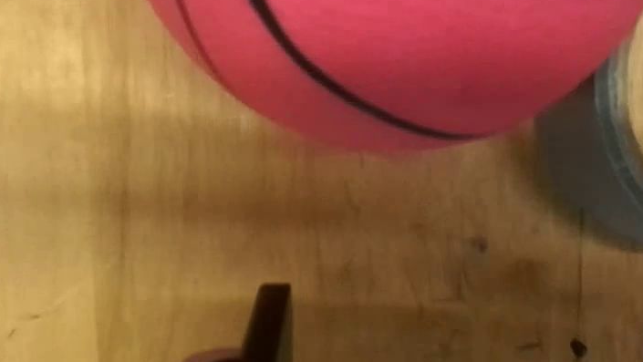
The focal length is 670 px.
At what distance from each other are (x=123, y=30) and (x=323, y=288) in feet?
0.323

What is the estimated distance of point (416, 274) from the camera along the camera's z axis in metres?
0.209

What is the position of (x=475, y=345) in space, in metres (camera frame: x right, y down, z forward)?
(0.049, 0.053, 0.210)

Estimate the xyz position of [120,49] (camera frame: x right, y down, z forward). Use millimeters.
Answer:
(-60, -39, 204)

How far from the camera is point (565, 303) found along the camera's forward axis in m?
0.210

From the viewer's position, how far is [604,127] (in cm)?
15.8

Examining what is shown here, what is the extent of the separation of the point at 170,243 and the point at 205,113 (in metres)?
0.042

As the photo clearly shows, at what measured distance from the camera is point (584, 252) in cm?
20.9

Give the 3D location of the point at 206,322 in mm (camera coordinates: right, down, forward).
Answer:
(-36, 44, 209)

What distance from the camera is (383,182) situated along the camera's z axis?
20.7 centimetres

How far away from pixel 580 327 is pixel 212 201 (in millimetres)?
124

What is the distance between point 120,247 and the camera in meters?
0.207

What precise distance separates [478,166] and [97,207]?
118 mm

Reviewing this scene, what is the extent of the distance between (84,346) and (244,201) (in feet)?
0.220

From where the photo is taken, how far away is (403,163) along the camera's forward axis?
207 mm

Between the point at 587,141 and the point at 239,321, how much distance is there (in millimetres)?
115

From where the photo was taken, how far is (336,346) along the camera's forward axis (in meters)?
0.209

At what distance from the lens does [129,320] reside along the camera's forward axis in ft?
0.683
